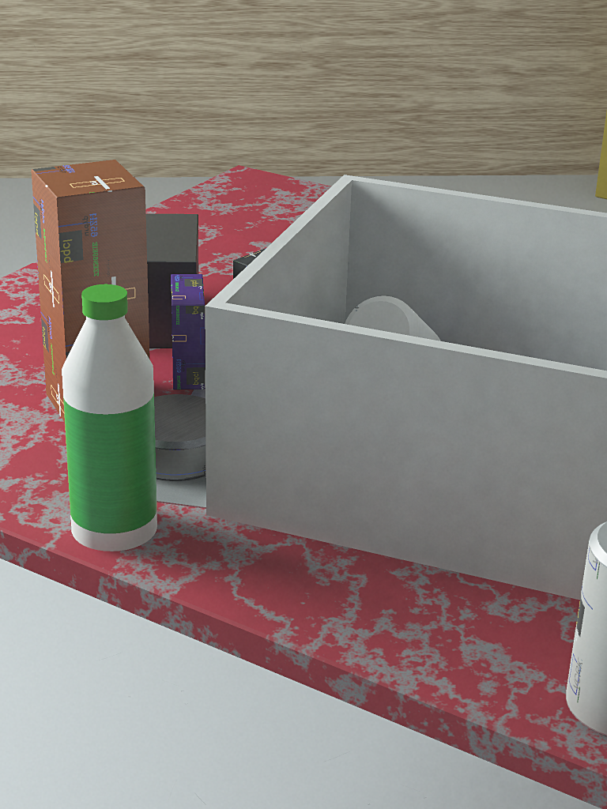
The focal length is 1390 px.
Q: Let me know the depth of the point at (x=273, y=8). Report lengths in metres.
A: The scene depth at the point at (x=273, y=8) is 3.603 meters.
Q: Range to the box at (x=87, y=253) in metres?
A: In camera coordinates, the box at (x=87, y=253) has a depth of 1.068 meters.
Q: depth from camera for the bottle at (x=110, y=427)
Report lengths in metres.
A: The estimated depth of the bottle at (x=110, y=427) from the camera is 0.936 meters.
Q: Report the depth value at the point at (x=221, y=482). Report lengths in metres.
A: The range from the camera to the point at (x=221, y=482) is 1.010 meters.
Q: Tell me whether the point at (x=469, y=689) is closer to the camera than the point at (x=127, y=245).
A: yes
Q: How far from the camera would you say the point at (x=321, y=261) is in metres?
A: The point at (x=321, y=261) lies at roughly 1.147 meters from the camera.
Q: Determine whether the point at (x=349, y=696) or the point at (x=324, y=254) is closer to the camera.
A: Of the point at (x=324, y=254) and the point at (x=349, y=696), the one nearer the lens is the point at (x=349, y=696).
